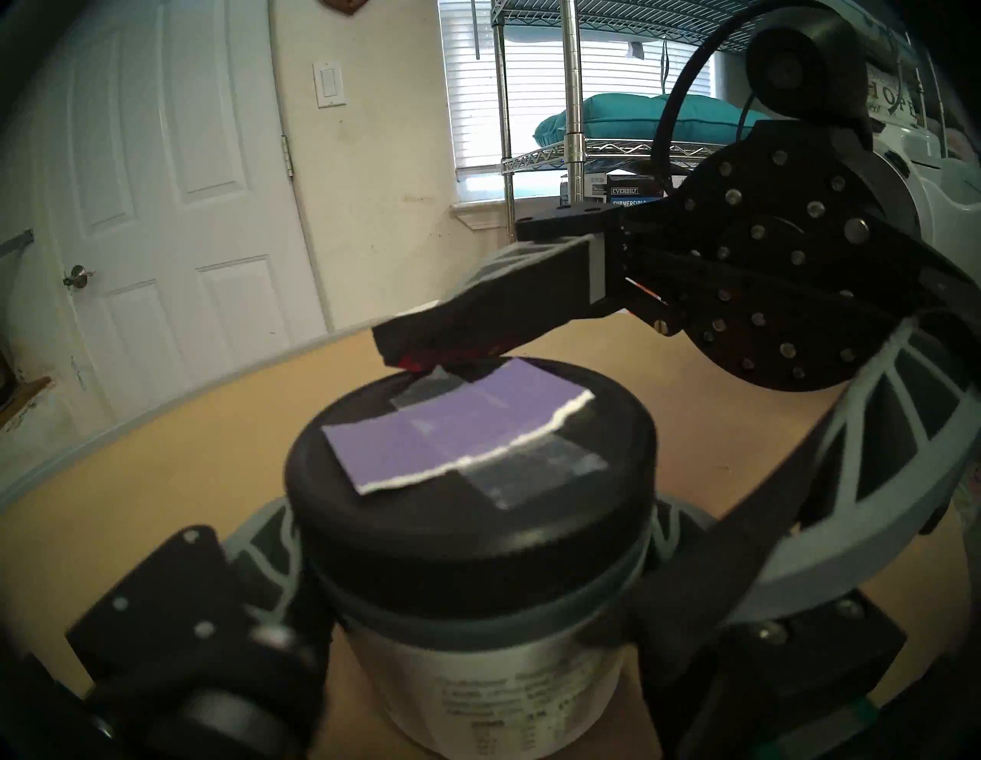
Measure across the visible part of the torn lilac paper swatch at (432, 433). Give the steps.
Real size ≈ 5.0 cm
Opposite edges: (342, 465), (574, 383)
Size in the image = √((574 − 342)² + (465 − 383)²) = 246 px
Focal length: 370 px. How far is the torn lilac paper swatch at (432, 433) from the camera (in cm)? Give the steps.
Distance from the camera = focal length × real size / size in the image = 370 × 5.0 / 246 = 7.5 cm
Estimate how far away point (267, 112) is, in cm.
81.2
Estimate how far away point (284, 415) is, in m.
0.240
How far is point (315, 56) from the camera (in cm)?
75.7
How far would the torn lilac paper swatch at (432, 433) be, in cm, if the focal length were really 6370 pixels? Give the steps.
Distance from the camera = focal length × real size / size in the image = 6370 × 5.0 / 246 = 129.5 cm
